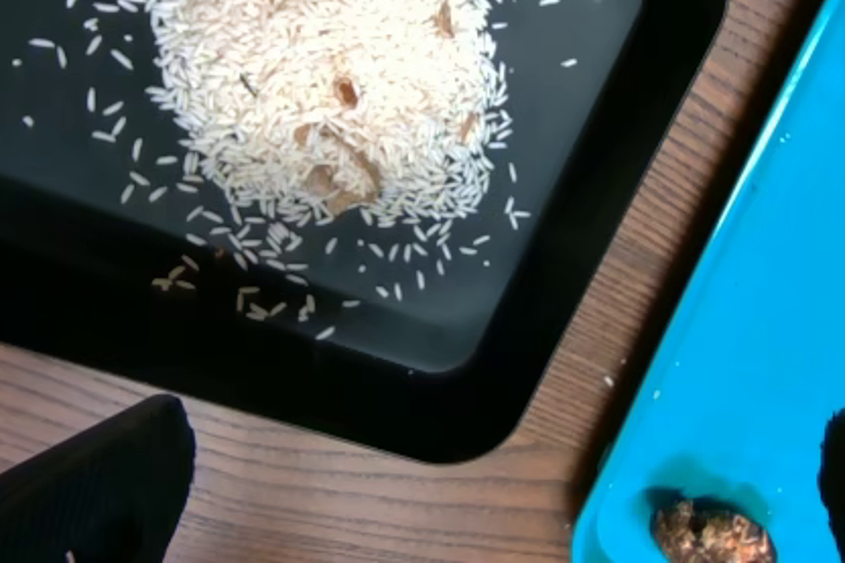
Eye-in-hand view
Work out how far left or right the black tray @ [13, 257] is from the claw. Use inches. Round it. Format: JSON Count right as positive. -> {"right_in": -6}
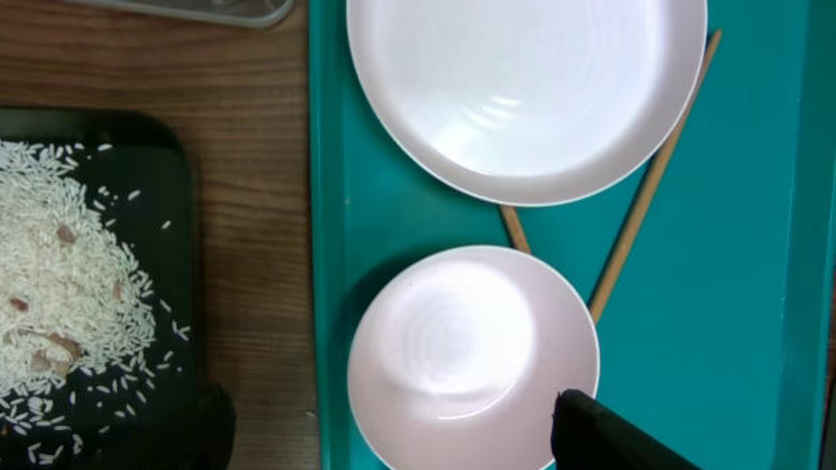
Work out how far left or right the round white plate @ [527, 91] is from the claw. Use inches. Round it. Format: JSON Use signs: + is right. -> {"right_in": 3}
